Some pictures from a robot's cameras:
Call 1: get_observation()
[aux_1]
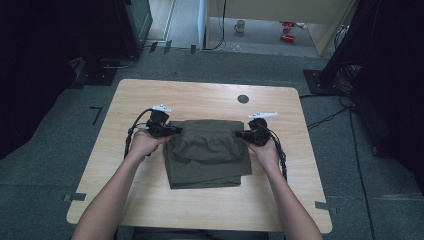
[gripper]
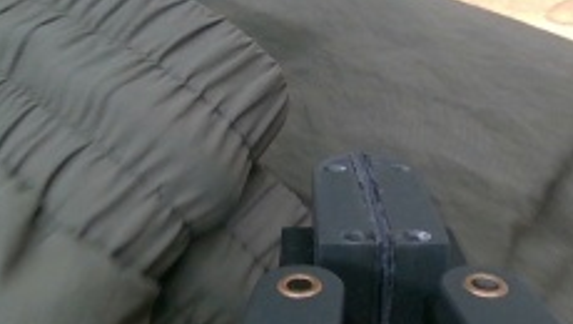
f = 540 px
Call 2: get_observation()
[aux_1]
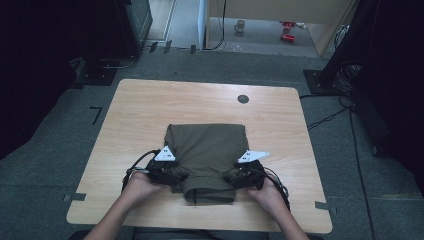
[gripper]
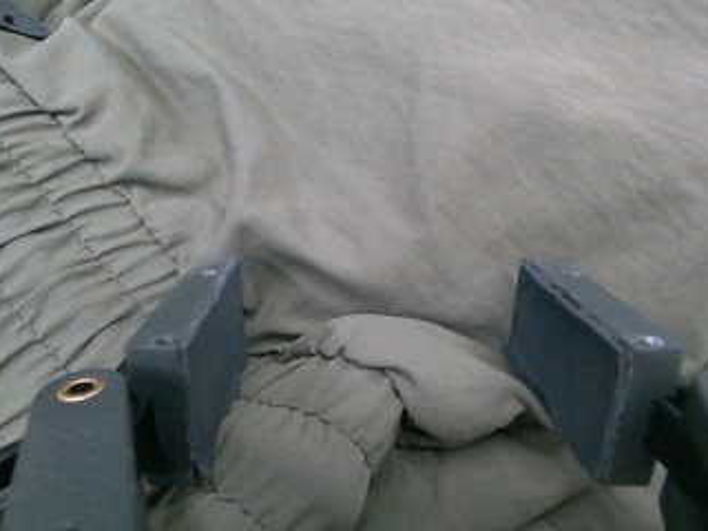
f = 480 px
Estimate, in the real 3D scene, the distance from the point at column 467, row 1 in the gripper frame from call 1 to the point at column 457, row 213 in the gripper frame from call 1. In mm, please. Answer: Approx. 85 millimetres.
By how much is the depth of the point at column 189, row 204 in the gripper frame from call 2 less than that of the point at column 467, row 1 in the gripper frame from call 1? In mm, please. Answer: 54 millimetres.
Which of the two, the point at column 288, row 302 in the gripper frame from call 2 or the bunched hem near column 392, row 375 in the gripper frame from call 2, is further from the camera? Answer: The point at column 288, row 302 in the gripper frame from call 2.
